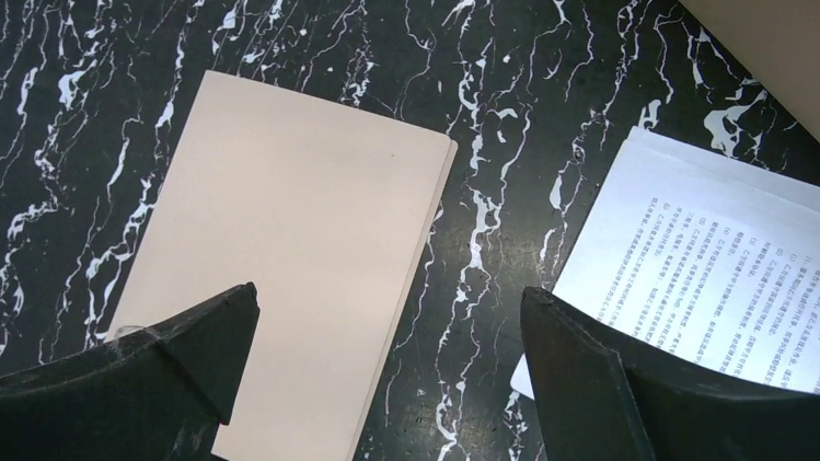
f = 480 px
fingers to the folder forward along the gripper's pointing direction: 0.168 m
the files ahead of fingertips along the approach axis: 0.113 m
L/R offset from the jaws to the folder: left: 0.088 m
